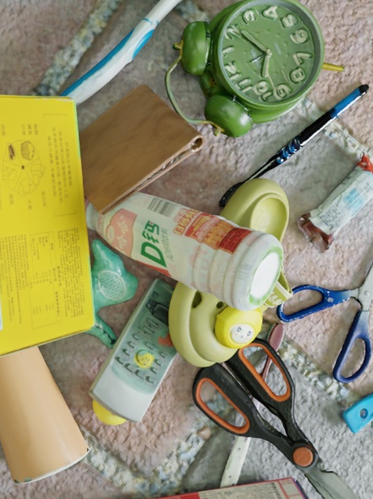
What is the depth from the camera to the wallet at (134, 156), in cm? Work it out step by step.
Edges: (85, 200), (191, 125)
True size across the view ~ 11.9 cm
Apparent size = sqrt((191 - 85)**2 + (200 - 125)**2) = 130 px
Focal length ~ 780 px
Depth = focal length * true size / apparent size = 780 * 11.9 / 130 = 71.4 cm
